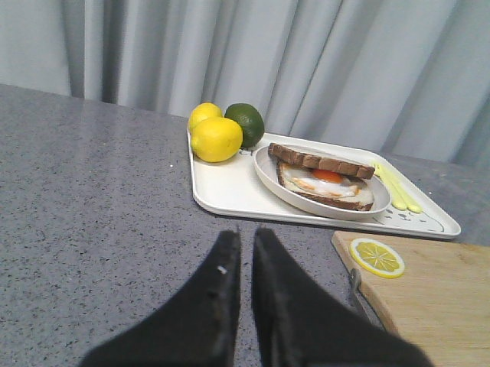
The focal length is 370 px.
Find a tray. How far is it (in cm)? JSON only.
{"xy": [228, 187], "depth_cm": 49.6}
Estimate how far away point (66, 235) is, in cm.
34.6
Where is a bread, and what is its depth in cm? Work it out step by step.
Position in the image: (332, 164)
Opposite edges: (268, 150), (373, 173)
Size in the image = √((373 - 268)² + (173 - 150)²) = 107 px
Physical size ≈ 15.5 cm
Distance from the camera = focal length · physical size / size in the image = 370 · 15.5 / 107 = 53.6 cm
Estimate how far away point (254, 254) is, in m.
0.113
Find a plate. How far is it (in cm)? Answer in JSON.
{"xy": [269, 181], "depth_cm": 48.1}
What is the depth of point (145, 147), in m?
0.543
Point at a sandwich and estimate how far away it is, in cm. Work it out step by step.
Position in the image: (329, 180)
Opposite edges: (276, 167), (370, 190)
Size in the image = √((370 - 276)² + (190 - 167)²) = 97 px
Physical size ≈ 14.2 cm
Distance from the camera = focal length · physical size / size in the image = 370 · 14.2 / 97 = 54.2 cm
